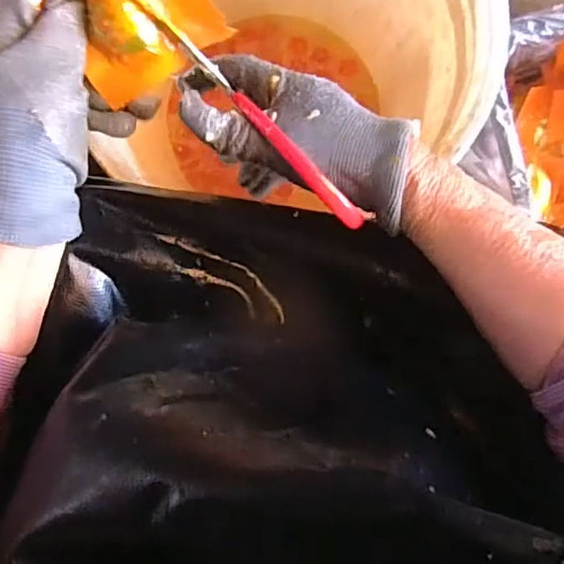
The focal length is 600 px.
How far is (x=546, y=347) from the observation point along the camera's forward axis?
0.301 m

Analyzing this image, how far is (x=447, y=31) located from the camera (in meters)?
0.483

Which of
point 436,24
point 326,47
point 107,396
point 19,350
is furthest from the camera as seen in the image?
point 326,47

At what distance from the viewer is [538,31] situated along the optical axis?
0.528 m

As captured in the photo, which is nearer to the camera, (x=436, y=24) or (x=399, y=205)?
(x=399, y=205)

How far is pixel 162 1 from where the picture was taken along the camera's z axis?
29.8cm

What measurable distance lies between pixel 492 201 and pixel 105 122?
8.25 inches

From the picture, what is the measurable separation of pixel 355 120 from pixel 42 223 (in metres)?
0.169

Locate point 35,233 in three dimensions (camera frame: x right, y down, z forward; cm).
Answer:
(-12.2, -2.4, 28.1)

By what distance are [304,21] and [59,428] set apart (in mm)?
635

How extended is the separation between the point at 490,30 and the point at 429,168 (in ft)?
0.528

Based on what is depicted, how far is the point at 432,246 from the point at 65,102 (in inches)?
7.78

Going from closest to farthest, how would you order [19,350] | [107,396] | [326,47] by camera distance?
[107,396]
[19,350]
[326,47]

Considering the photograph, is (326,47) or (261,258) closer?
(261,258)

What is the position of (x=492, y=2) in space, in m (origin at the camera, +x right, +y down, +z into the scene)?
(0.139, -0.187, 0.397)

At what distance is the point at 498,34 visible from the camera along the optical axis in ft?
1.294

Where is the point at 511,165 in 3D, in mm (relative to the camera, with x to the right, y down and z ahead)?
(195, -104, 537)

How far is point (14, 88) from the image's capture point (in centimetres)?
26.5

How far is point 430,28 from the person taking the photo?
20.25 inches

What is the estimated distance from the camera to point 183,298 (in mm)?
355

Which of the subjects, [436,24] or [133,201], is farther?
[436,24]

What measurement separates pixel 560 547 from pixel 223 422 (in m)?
0.118

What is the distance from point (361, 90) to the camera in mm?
739
